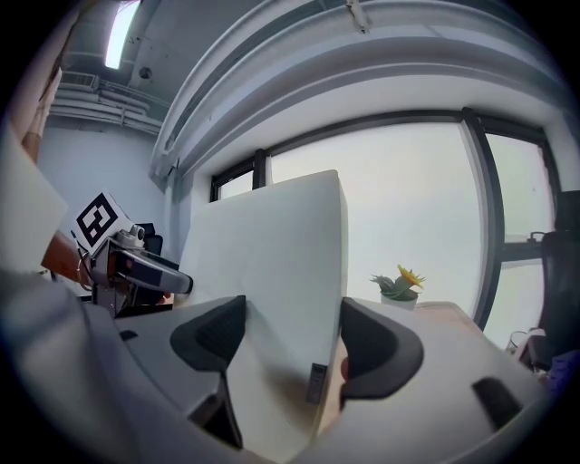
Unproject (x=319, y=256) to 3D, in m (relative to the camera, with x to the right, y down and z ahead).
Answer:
(0.017, 0.016, 0.084)

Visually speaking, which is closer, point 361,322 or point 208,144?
point 361,322

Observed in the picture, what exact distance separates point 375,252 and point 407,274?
50.6 centimetres

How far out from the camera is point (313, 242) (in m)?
0.088

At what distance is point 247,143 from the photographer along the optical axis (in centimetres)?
104.9

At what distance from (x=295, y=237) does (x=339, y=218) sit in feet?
0.104

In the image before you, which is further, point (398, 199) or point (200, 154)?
point (200, 154)

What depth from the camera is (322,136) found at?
90.5 cm

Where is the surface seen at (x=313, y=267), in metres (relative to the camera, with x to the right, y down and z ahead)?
(0.013, 0.023, 0.083)

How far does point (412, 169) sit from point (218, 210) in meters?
1.003

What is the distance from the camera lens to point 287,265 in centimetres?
8.9

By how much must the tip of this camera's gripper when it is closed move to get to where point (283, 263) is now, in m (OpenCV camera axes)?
(0.001, -0.031, -0.016)

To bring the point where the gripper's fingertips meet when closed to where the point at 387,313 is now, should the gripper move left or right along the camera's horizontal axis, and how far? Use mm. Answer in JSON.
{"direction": "right", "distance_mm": 56}

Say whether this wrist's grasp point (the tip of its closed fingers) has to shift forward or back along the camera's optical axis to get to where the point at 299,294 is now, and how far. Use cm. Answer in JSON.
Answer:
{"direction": "back", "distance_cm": 2.6}

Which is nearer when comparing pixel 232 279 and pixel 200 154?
pixel 232 279

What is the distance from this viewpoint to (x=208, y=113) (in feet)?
2.650

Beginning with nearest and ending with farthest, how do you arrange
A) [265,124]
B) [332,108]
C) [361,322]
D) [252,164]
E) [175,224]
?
[361,322]
[332,108]
[265,124]
[252,164]
[175,224]

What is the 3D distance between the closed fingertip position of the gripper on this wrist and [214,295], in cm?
6.3

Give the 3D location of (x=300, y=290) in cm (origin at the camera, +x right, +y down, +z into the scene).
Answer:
(0.5, 3.8, 8.2)

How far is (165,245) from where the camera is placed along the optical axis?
1.585 m

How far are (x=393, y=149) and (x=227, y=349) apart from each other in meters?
1.093

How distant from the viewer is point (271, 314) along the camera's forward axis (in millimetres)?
83

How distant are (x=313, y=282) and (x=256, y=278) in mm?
41

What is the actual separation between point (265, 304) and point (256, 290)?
0.012 meters

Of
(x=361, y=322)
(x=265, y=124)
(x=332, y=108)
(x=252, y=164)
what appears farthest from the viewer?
(x=252, y=164)

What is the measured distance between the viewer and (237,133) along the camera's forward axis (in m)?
0.966

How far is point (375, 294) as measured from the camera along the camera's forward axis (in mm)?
745
